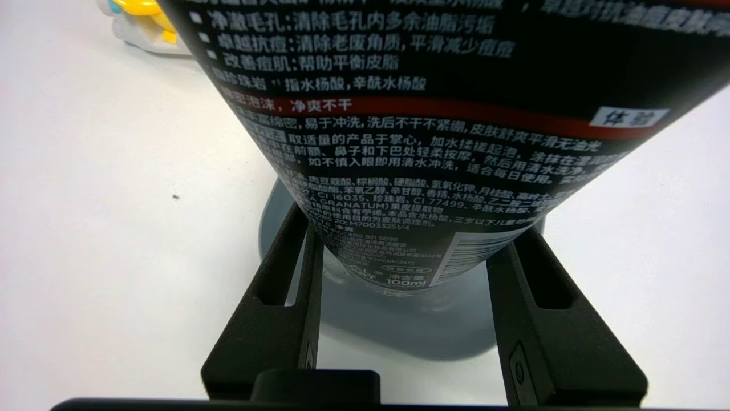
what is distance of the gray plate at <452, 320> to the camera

18.4cm

